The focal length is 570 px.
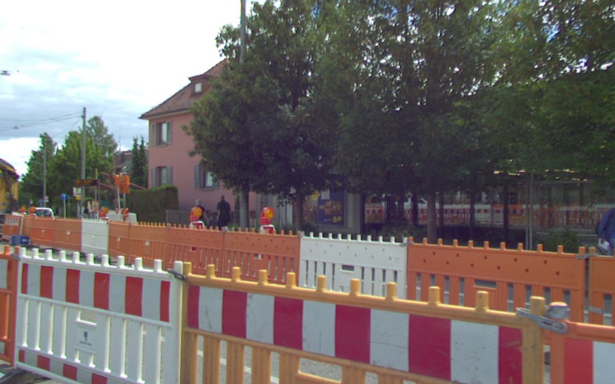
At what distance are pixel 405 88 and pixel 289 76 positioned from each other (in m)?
5.11

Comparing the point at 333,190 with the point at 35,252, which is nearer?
the point at 35,252

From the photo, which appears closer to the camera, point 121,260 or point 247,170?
point 121,260

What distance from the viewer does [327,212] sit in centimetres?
2709

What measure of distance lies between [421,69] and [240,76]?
747 cm

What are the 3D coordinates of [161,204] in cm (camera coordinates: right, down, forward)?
(-791, 64, 3096)

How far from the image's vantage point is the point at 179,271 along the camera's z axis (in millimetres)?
11846

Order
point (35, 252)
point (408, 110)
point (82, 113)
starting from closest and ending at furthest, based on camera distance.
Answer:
1. point (408, 110)
2. point (35, 252)
3. point (82, 113)

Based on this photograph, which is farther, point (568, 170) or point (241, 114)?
point (241, 114)

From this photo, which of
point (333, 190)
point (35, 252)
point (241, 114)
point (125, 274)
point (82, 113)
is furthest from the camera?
point (82, 113)

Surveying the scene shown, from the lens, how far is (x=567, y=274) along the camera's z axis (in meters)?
5.53

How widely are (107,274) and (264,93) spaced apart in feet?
31.7

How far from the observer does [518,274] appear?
5964 millimetres

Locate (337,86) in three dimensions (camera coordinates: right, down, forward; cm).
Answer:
(87, -296, 1652)

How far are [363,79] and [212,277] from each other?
23.0ft

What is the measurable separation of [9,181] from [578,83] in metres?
29.0

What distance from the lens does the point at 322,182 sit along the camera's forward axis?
2347 centimetres

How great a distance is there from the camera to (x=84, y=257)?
15.9 metres

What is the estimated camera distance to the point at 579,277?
5.47m

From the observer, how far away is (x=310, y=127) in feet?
67.1

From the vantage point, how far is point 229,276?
10.1m

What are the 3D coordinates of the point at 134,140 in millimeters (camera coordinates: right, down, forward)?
(-20830, -5997, 68606)

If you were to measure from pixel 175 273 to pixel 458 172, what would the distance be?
290 inches
